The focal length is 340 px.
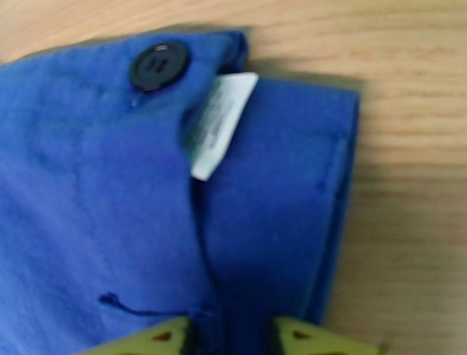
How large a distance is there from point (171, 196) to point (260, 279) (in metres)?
0.034

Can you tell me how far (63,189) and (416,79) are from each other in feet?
0.411

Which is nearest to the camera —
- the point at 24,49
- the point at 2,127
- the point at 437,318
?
the point at 437,318

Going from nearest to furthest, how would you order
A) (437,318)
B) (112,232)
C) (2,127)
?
(437,318) < (112,232) < (2,127)

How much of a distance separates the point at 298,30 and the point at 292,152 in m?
0.043

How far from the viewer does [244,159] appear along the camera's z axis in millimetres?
94

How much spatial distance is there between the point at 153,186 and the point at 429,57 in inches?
3.63

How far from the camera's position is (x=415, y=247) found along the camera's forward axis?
0.274 ft

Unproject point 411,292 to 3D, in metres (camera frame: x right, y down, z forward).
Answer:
(0.051, 0.034, 0.083)

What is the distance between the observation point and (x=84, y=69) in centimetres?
12.1

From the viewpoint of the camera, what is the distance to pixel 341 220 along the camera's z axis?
89 millimetres

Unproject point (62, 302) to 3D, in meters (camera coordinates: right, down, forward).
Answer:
(-0.072, 0.054, 0.122)

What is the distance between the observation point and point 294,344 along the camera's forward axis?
74 mm

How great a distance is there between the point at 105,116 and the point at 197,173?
0.042 metres

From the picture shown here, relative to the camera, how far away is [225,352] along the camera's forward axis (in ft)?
0.305

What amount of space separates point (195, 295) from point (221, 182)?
0.111 ft

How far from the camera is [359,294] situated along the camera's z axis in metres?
0.089

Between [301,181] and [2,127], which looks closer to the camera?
[301,181]

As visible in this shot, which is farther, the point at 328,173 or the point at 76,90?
the point at 76,90

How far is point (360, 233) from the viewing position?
0.091 meters

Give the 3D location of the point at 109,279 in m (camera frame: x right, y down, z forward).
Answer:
(-0.044, 0.037, 0.110)

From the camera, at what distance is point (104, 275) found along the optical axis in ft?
0.362

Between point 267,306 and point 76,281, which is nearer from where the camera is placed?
point 267,306
